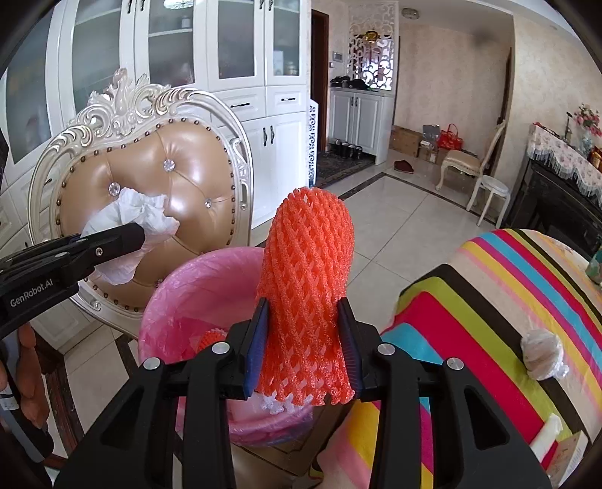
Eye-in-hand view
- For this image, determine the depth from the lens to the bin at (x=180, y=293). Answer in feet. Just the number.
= 0.9
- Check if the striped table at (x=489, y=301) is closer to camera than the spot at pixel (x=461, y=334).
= No
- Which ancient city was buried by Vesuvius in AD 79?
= Pompeii
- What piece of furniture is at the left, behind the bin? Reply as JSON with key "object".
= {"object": "tufted chair"}
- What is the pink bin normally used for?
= It is normally used for collecting rubbish.
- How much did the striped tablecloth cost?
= Can't tell from the photo.
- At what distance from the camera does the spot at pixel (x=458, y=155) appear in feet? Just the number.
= 7.0
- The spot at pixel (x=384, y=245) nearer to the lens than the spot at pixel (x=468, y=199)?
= Yes
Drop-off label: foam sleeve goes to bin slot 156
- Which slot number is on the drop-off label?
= Slot 156
